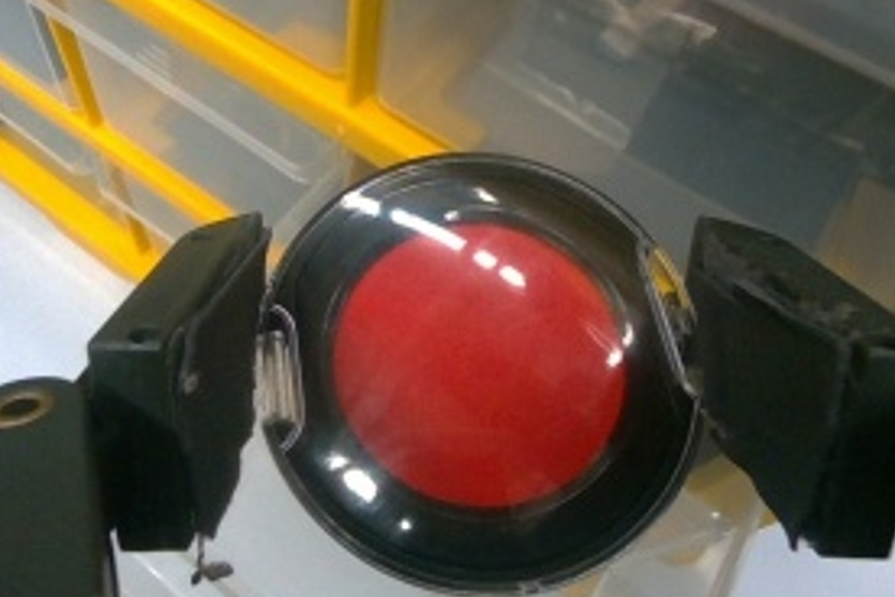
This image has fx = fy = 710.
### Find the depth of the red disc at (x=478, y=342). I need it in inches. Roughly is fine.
3 inches

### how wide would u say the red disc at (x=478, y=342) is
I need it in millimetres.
32 millimetres

